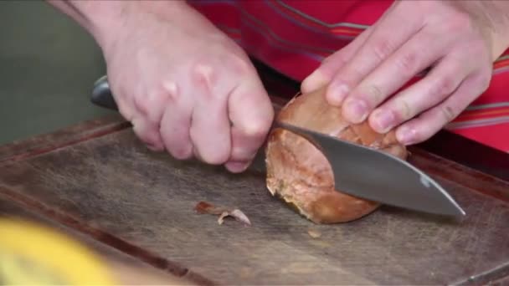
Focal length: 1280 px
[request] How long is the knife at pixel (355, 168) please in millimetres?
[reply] It's about 288 millimetres long.
